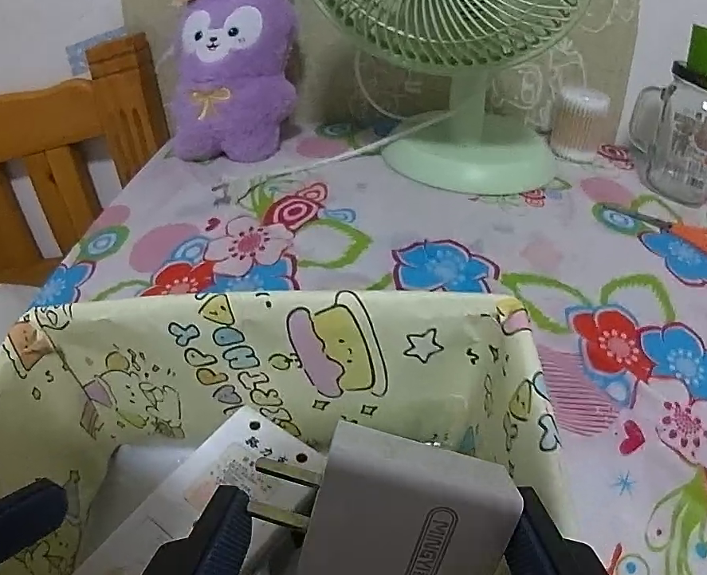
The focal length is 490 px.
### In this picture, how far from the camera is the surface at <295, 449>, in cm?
17.0

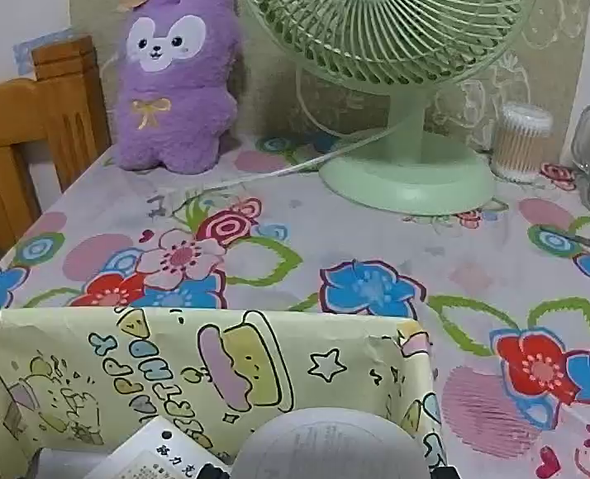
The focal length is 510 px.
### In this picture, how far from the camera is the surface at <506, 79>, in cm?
52.4

